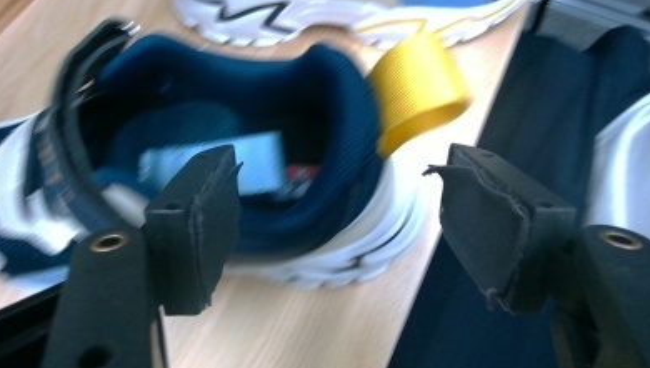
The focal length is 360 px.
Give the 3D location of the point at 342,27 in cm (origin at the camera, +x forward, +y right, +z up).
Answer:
(23.0, 1.1, 10.1)

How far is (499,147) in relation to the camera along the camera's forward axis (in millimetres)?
258

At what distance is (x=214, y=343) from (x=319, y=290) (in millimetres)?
56

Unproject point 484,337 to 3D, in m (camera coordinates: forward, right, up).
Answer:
(0.206, 0.090, -0.087)

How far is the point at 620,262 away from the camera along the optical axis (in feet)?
0.207

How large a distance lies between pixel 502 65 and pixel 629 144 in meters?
0.091

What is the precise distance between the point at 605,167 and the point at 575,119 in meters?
0.048

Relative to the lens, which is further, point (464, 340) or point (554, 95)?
point (554, 95)

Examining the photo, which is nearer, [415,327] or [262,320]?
[262,320]

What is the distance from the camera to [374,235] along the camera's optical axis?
187 millimetres

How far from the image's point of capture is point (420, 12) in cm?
22.5

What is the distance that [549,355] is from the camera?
0.200 m

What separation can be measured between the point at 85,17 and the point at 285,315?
0.231 meters

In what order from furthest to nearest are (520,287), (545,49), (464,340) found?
(545,49)
(464,340)
(520,287)

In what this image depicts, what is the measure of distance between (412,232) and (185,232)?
13.8 cm

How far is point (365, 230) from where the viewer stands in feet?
0.618

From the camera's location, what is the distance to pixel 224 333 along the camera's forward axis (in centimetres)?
17.2

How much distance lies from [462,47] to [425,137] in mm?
69

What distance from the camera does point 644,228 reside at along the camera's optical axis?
0.648ft

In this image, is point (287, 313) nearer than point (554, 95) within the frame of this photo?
Yes

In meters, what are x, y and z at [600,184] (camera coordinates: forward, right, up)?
(0.232, 0.175, 0.000)

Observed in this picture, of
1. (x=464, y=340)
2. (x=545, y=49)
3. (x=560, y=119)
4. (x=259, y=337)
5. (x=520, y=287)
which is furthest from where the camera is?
(x=545, y=49)

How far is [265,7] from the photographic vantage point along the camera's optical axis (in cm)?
21.2
